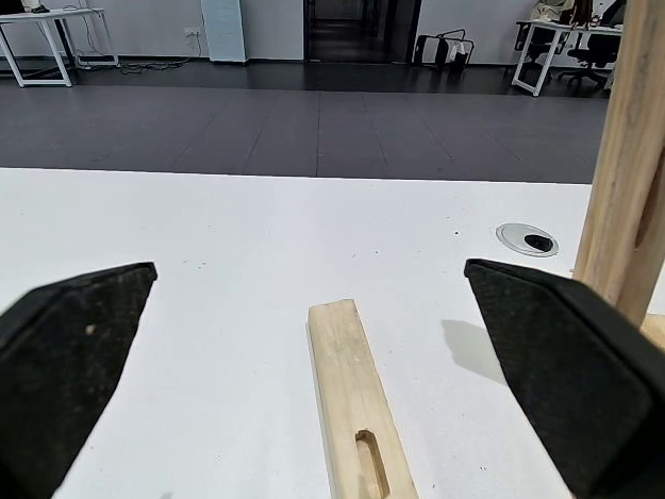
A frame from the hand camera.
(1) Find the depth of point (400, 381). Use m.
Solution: 0.215
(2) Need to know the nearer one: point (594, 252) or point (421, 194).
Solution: point (594, 252)
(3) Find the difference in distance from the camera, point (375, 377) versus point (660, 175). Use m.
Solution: 0.055
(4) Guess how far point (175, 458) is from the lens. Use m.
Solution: 0.177
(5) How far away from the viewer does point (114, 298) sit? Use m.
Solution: 0.079
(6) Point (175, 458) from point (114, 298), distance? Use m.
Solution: 0.148
